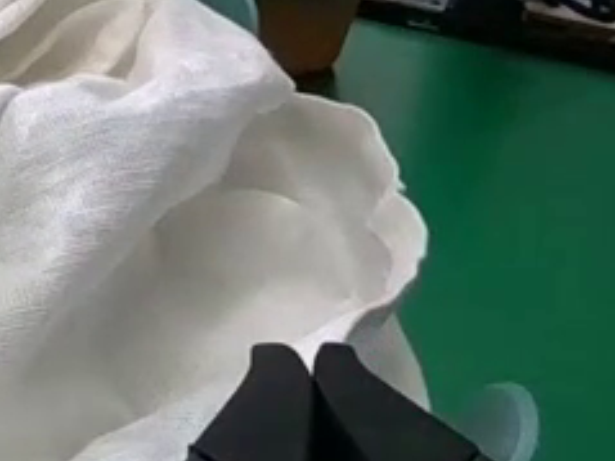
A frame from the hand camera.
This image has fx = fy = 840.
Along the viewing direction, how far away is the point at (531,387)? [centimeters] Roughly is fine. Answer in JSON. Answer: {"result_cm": 32}
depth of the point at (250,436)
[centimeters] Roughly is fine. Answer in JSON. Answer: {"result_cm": 8}
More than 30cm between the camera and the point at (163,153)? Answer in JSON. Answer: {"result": false}
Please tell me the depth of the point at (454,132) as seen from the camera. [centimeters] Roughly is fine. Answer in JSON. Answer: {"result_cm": 51}
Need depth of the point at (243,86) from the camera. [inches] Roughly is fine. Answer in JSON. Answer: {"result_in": 6}
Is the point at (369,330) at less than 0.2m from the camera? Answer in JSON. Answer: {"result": true}
